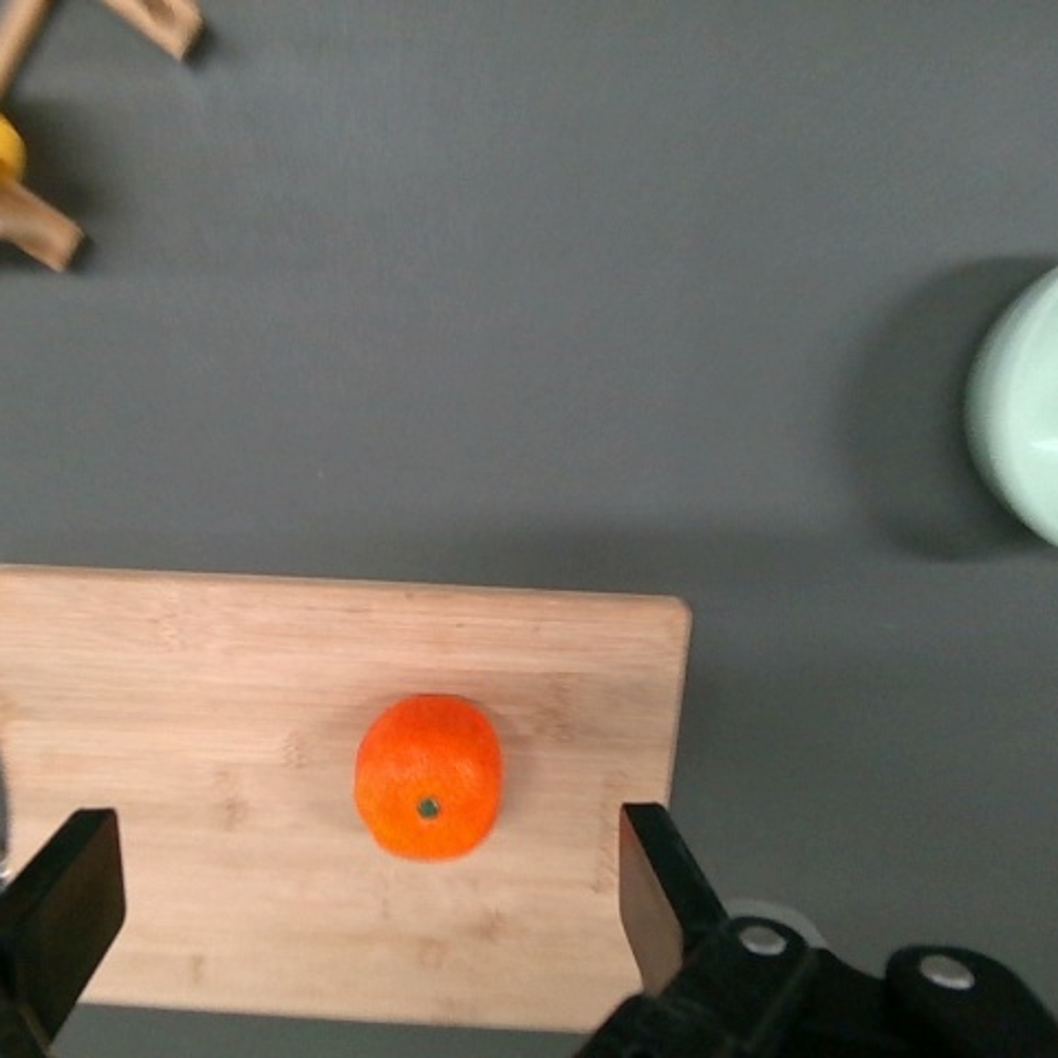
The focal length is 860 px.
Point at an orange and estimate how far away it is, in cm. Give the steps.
Position in the image: (430, 776)
Opposite edges: (428, 695), (428, 860)
Apparent span = 860 − 695 = 165 px
Real span ≈ 7.1 cm
Depth = focal length × real span ÷ apparent span = 860 × 7.1 ÷ 165 = 37.0 cm
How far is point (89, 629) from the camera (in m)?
0.402
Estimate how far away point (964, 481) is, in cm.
38.5
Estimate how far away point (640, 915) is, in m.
0.137
